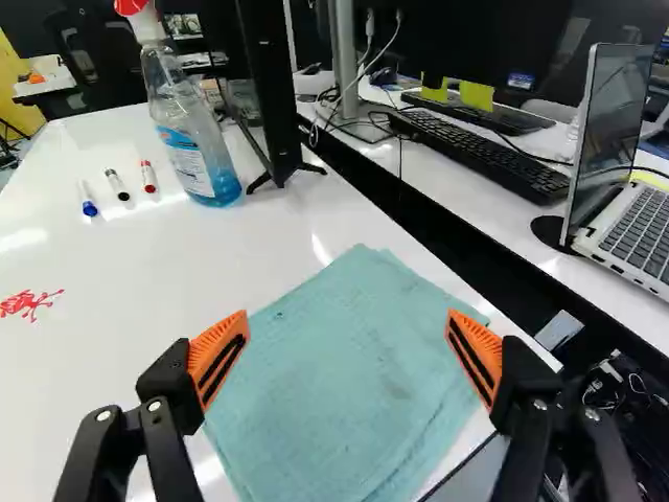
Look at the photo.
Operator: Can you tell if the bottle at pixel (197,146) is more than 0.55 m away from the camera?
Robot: No
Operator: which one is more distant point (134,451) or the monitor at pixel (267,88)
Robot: The monitor at pixel (267,88)
